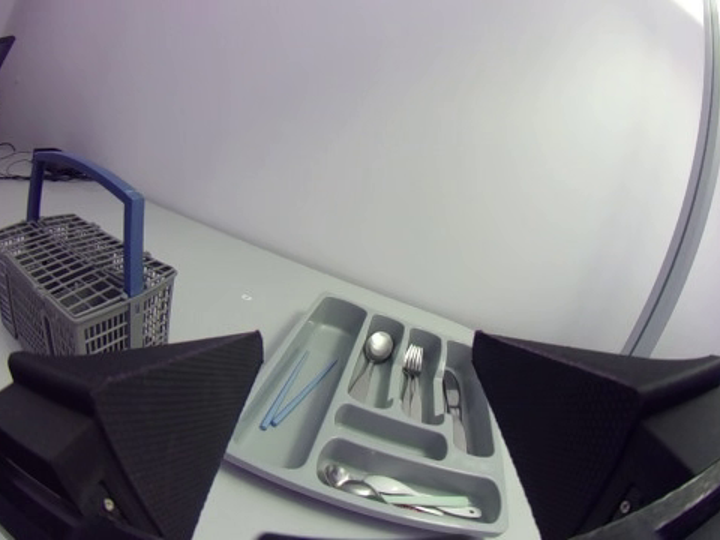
Which object has the greater depth, the point at (437, 24) or the point at (252, 362)? point at (437, 24)
How far away from the viewer does the point at (539, 362) sit, in meters? Leave out the unit. 0.066
distance camera the point at (423, 191)
Use meters. Leave out the unit. 0.753
what's the real distance the point at (423, 191) to the point at (461, 416)
Use meters. Leave out the unit. 0.500
Depth-wise, which is further back, the point at (461, 416) or the point at (326, 209)? point at (326, 209)
Distance, the point at (326, 209) to the point at (437, 24), in meters? Leave out the unit. 0.524
